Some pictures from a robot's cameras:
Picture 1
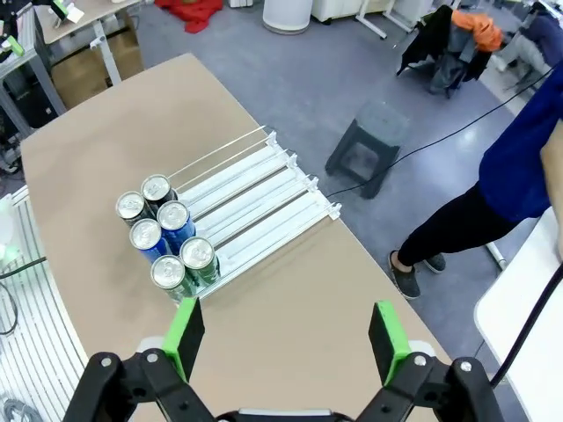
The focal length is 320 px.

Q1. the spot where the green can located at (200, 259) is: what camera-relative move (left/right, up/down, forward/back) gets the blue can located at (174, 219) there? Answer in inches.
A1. 1.9in to the right, 2.4in down and 0.8in back

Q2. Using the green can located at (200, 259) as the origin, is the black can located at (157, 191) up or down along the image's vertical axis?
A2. up

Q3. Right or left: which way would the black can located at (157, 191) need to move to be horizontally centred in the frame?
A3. right

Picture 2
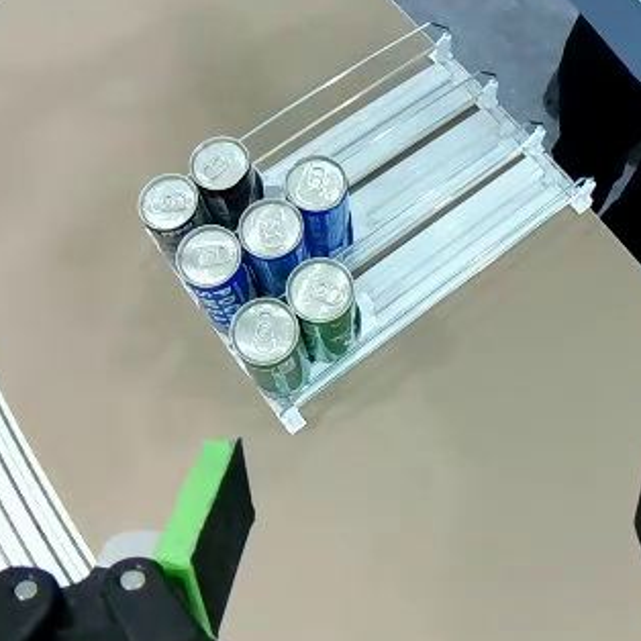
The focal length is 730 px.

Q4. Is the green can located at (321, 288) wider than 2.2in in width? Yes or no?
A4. no

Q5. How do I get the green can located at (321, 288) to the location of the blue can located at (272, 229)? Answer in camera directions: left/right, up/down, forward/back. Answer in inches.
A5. 1.6in to the left, 1.8in up and 0.5in forward

